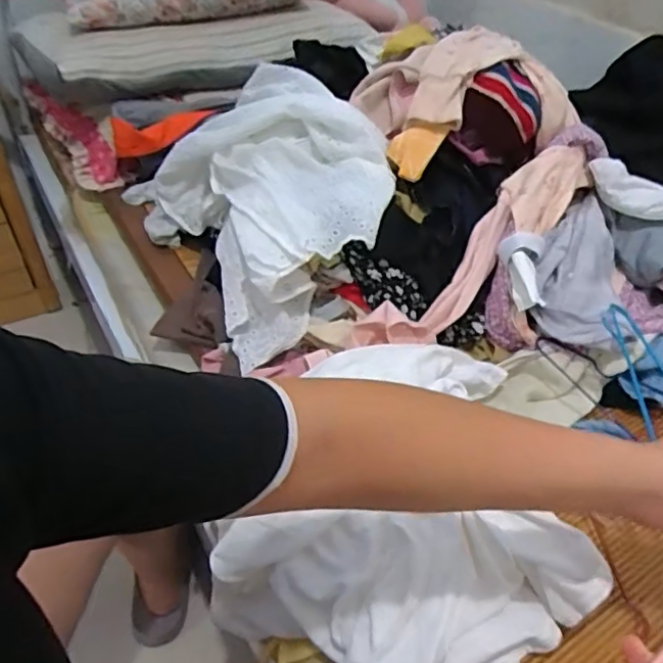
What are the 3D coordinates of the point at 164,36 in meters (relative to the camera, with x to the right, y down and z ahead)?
(-0.321, -0.572, 1.129)

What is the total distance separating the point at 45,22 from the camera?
111.4cm

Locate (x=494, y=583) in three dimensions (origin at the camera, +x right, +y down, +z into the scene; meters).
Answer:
(0.147, 0.226, 0.523)

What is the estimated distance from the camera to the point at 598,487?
0.39 m

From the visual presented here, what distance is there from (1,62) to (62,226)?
49.4 cm

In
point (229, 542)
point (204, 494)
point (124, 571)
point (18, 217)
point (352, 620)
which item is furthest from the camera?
point (18, 217)

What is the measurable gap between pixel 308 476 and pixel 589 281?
534 mm

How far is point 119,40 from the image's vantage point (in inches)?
42.81

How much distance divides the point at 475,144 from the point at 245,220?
340mm

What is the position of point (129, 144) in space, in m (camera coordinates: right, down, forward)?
(-0.348, -0.324, 1.017)

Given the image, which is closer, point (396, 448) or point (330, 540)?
point (396, 448)

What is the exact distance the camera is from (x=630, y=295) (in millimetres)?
819

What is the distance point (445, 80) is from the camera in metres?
0.77

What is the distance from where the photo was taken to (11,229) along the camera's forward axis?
4.096 feet

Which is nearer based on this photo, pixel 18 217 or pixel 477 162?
pixel 477 162

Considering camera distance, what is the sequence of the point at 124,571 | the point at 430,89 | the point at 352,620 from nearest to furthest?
the point at 352,620, the point at 430,89, the point at 124,571

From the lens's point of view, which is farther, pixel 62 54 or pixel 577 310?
pixel 62 54

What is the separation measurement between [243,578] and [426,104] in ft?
2.04

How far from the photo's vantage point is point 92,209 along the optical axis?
1.08 meters

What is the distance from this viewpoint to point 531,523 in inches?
21.53

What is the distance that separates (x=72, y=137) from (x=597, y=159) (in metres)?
0.99

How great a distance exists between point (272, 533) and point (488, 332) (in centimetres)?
38.6

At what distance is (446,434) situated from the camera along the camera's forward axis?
0.35m
